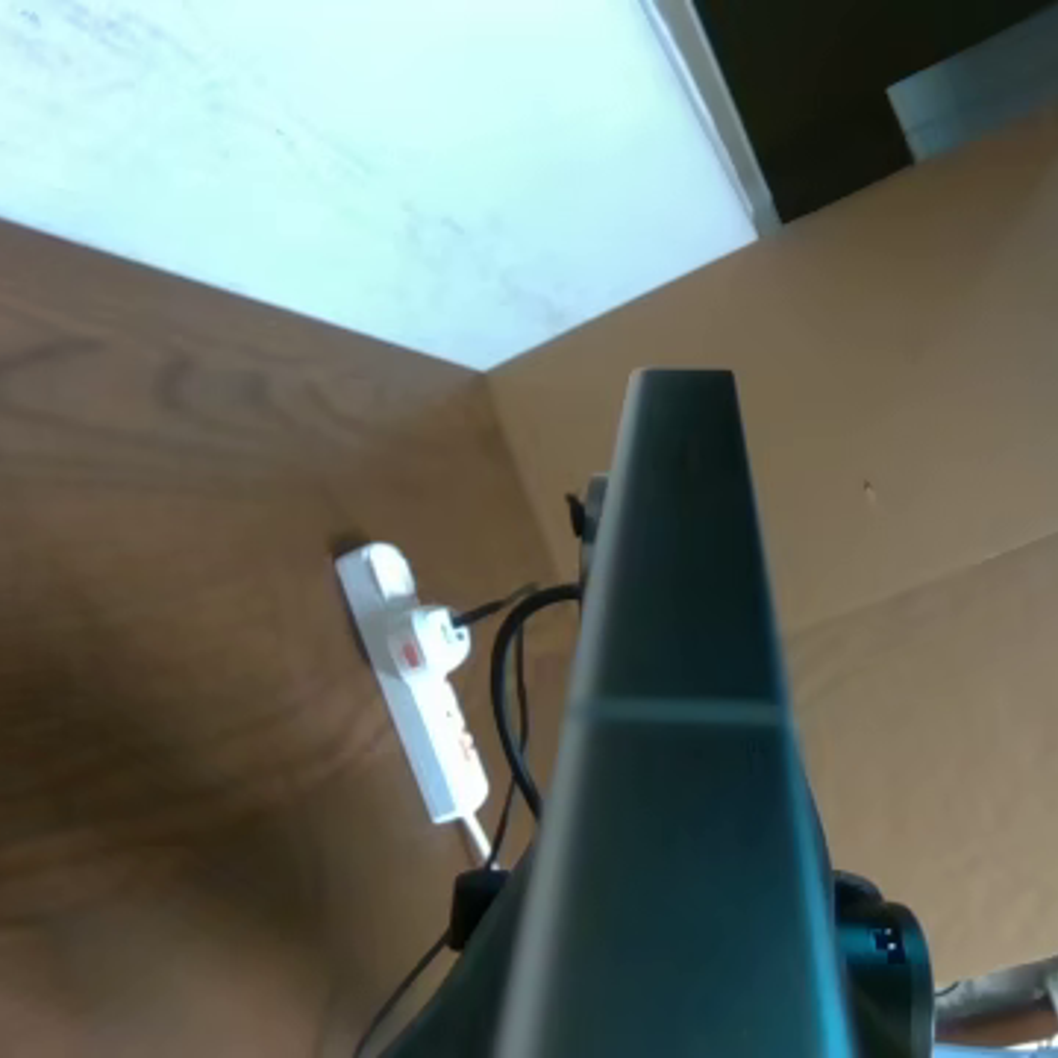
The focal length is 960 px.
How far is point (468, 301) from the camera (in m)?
0.89
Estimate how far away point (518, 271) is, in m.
0.87
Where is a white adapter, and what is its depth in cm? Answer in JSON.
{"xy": [412, 636], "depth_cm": 65.9}
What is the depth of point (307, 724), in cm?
59.0
